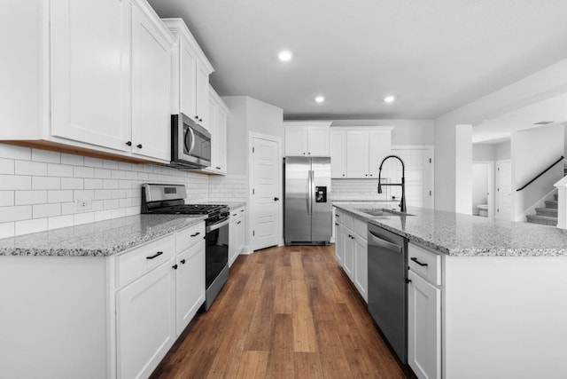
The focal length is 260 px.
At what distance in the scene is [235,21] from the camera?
95.5 inches

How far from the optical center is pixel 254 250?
4453mm

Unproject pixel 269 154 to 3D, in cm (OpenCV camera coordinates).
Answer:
(-25, -62, 472)

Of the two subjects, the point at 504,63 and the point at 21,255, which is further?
the point at 504,63

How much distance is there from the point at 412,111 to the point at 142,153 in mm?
5129

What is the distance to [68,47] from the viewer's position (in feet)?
3.91

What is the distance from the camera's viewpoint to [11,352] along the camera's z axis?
1066mm

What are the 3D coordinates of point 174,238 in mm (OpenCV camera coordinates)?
(-687, 308, 1663)

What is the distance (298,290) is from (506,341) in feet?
6.25

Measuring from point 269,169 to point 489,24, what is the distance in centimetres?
334

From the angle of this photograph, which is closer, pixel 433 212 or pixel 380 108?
pixel 433 212

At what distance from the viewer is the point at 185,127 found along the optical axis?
2.30 meters

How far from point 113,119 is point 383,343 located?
226 cm

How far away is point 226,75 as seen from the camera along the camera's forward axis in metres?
3.61

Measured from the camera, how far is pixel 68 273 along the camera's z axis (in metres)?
1.07

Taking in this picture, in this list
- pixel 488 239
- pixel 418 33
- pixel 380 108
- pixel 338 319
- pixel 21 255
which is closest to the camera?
pixel 21 255

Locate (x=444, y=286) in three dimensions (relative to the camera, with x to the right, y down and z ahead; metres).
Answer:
(0.70, 0.42, 1.14)

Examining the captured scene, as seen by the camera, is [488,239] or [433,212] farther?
[433,212]

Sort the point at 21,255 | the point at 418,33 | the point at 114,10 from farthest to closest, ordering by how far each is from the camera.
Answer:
the point at 418,33 > the point at 114,10 > the point at 21,255

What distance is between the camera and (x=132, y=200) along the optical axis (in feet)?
7.34

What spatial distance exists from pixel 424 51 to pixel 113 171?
334 cm

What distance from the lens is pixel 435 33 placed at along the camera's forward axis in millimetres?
2596

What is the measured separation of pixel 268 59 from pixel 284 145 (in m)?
2.19
